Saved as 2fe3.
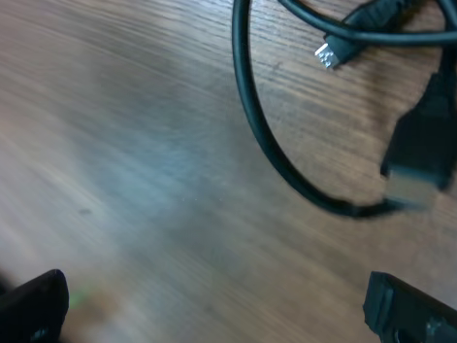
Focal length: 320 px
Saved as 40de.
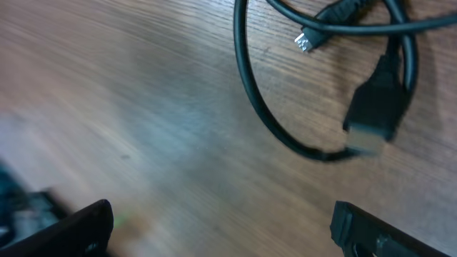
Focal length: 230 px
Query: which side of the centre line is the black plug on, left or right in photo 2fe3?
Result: right
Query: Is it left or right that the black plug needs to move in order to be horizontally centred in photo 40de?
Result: left
